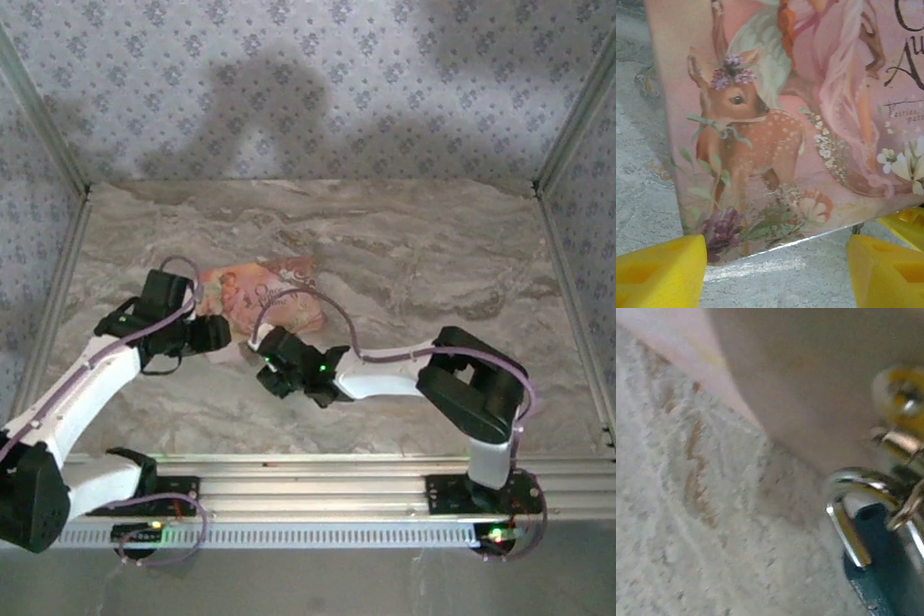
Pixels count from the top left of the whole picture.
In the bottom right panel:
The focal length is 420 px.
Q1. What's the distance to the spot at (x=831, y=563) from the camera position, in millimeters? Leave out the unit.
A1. 114

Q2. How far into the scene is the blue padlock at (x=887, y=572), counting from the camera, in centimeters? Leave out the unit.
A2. 9.3

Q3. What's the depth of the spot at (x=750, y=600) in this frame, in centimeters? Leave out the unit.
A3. 11.3

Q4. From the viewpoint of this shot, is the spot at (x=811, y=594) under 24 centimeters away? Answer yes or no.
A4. yes

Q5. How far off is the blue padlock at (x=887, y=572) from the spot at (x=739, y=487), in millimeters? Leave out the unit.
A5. 51

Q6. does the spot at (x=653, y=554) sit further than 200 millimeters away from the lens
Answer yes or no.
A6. no

